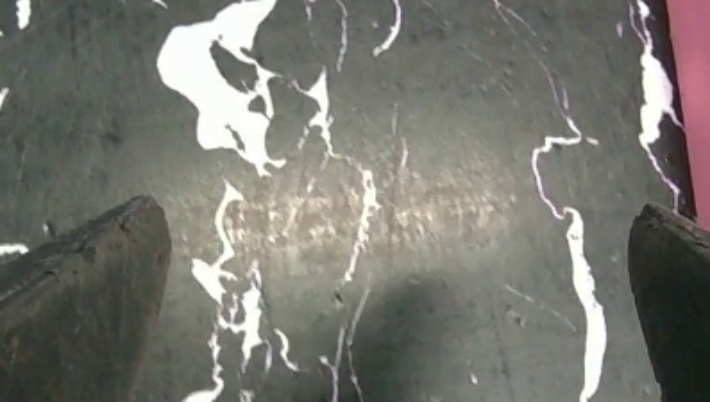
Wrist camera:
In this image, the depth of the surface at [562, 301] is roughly 20 cm.
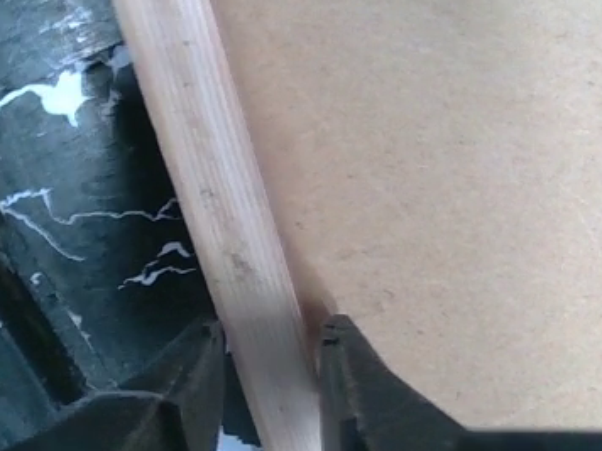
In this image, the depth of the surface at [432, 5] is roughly 13 cm.
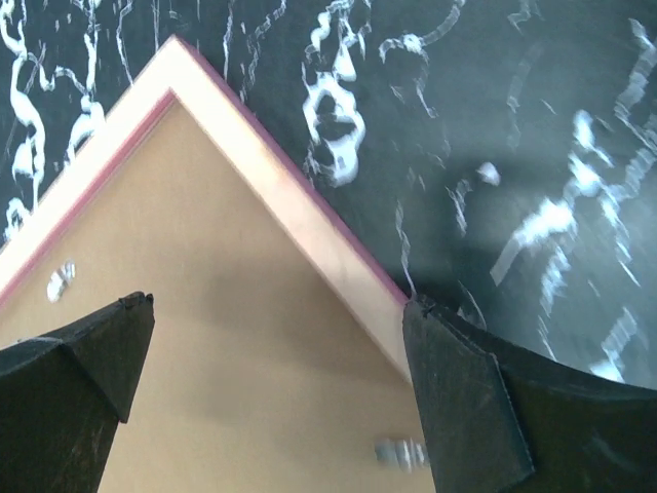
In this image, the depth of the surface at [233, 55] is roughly 19 cm.
